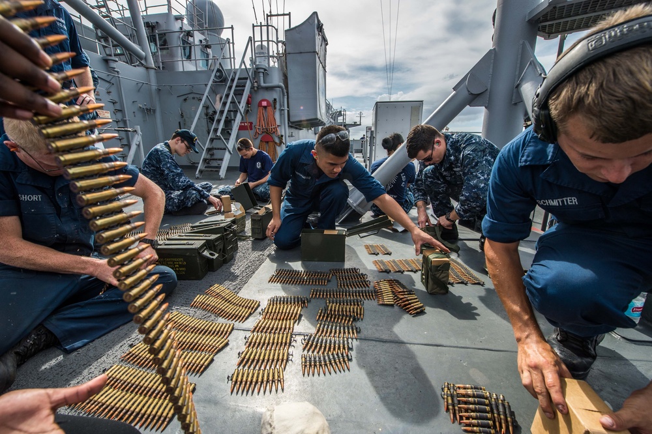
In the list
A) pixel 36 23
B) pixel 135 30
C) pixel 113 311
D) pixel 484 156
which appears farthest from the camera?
pixel 135 30

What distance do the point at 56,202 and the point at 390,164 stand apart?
4.26 metres

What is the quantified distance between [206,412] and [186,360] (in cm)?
44

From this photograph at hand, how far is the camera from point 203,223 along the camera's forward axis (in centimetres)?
396

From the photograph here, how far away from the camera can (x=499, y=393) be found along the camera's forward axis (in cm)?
164

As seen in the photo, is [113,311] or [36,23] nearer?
[36,23]

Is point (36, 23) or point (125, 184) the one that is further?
point (125, 184)

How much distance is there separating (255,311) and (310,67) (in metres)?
10.6

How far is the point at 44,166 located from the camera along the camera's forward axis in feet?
6.60

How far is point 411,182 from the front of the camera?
256 inches

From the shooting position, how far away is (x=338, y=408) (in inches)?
61.4

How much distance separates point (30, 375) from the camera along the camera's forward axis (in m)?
1.80

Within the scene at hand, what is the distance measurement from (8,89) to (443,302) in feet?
9.15

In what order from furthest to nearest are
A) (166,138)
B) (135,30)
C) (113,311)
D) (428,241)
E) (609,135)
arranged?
1. (166,138)
2. (135,30)
3. (428,241)
4. (113,311)
5. (609,135)

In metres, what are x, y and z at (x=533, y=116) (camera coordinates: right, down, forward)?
(0.95, -0.46, 1.37)

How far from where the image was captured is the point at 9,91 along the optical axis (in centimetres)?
61

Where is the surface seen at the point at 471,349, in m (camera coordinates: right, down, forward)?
(0.97, 0.88, 1.99)

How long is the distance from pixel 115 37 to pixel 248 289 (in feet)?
26.2

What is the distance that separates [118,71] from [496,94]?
34.6ft

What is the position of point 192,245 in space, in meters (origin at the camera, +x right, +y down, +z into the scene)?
(-1.36, 0.29, 3.07)

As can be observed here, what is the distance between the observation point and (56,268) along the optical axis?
206 cm

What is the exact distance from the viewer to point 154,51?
39.1 feet

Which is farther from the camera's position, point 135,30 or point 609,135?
point 135,30
